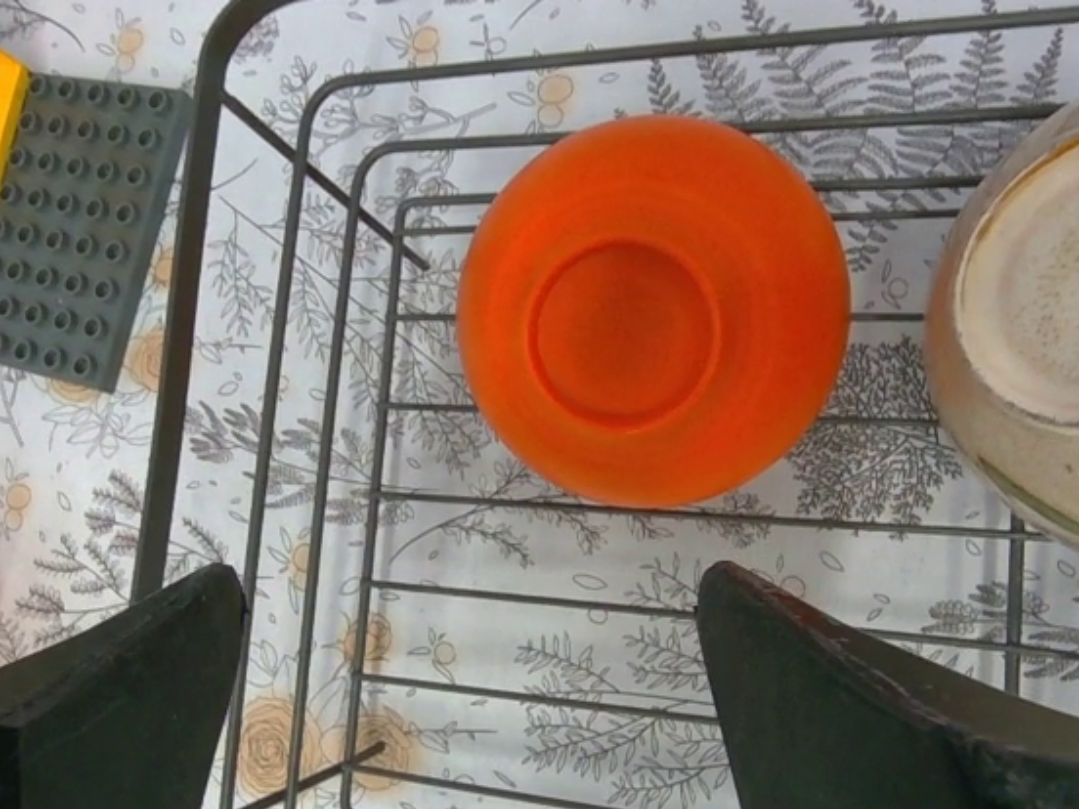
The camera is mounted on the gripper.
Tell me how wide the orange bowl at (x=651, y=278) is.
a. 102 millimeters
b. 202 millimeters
a

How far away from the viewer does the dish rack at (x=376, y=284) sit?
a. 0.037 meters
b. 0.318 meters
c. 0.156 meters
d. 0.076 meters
b

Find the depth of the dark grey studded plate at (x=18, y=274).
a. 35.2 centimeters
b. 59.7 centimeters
a

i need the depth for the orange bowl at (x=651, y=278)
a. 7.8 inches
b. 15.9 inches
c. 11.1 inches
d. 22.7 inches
a

